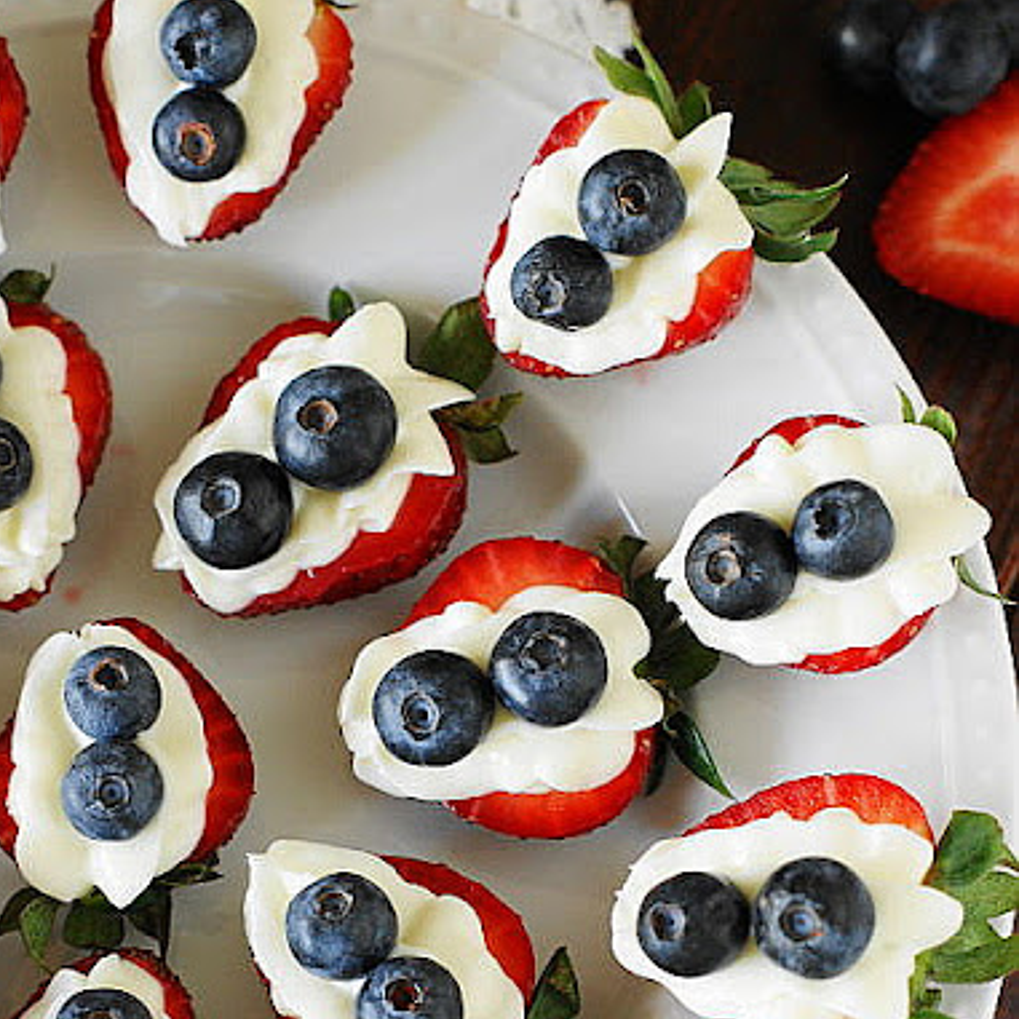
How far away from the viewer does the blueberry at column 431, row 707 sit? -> 44.7 cm
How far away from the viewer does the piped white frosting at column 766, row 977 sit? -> 43.9 cm
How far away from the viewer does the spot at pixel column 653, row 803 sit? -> 47.6 cm
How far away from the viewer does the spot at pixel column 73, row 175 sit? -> 48.0 cm
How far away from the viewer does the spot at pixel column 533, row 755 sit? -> 45.2 cm
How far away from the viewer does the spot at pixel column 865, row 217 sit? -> 51.2 cm
